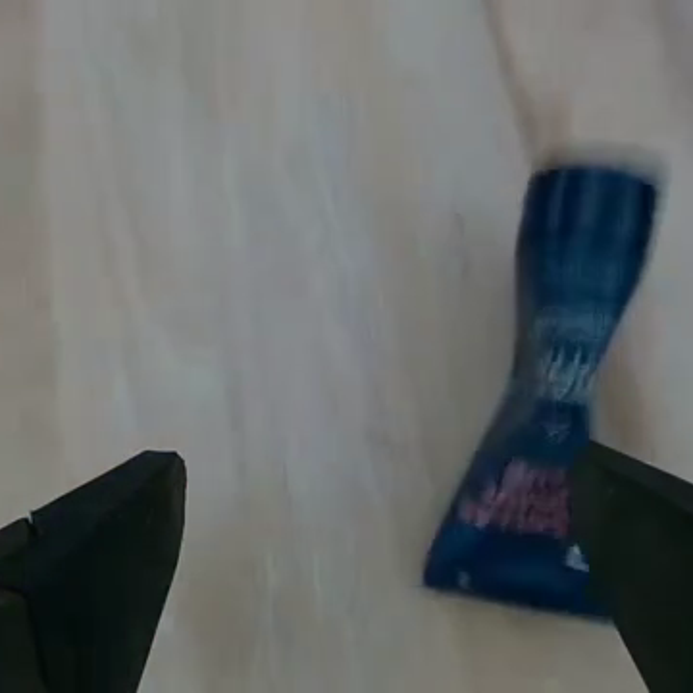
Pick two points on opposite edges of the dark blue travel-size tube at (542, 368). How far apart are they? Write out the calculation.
Physical size ≈ 10.0 cm
Edges: (513, 602), (568, 163)
Size in the image = √((568 - 513)² + (602 - 163)²) = 442 px
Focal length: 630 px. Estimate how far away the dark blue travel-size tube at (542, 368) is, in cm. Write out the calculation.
Distance from the camera = focal length × physical size / size in the image = 630 × 10.0 / 442 = 14.3 cm
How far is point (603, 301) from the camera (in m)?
0.130
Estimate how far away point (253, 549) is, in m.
0.158
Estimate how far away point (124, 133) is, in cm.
19.1
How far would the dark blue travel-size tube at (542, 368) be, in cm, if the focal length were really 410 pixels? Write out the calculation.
Distance from the camera = focal length × physical size / size in the image = 410 × 10.0 / 442 = 9.3 cm
